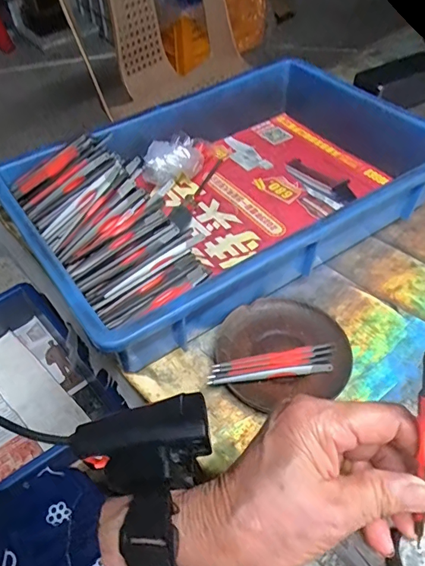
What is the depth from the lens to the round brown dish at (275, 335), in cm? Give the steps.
Edges: (213, 357), (353, 357)
Actual span parallel to the image plane ≈ 12.4 cm
Span in the image = 353 - 213 = 140 px
Focal length ≈ 440 px
Depth = focal length · actual span / span in the image = 440 · 12.4 / 140 = 39.0 cm
